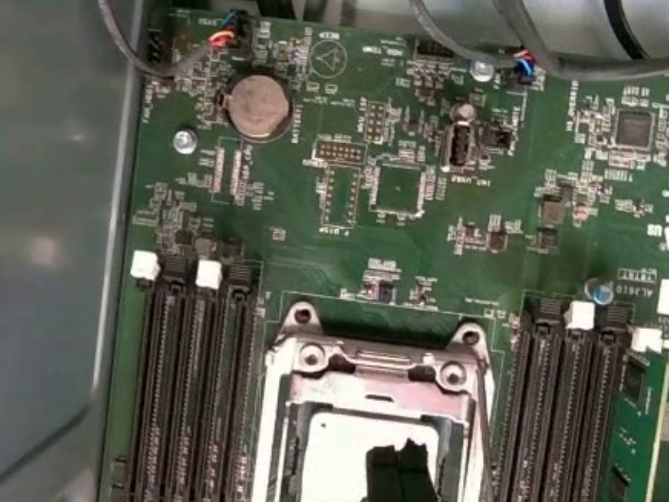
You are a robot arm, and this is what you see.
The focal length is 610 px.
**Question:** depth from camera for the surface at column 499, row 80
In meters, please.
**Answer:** The camera is 0.194 m from the surface at column 499, row 80.

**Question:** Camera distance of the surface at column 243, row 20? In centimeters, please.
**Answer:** The surface at column 243, row 20 sits about 18.3 cm away.

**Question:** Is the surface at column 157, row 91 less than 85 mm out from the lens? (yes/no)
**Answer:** No.

